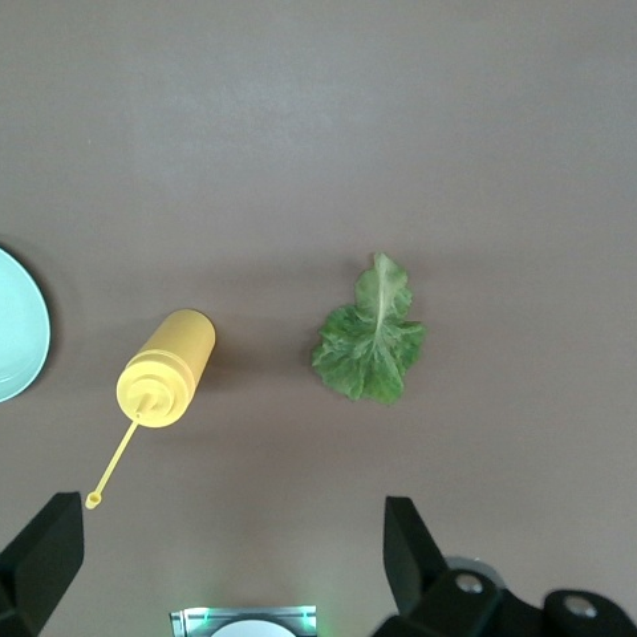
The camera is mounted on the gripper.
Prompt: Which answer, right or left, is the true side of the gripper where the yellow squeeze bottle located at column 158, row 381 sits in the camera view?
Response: Left

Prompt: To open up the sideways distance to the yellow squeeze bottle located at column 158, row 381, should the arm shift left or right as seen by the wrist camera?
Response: Right

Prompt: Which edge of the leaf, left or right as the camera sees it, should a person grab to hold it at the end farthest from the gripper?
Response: Right

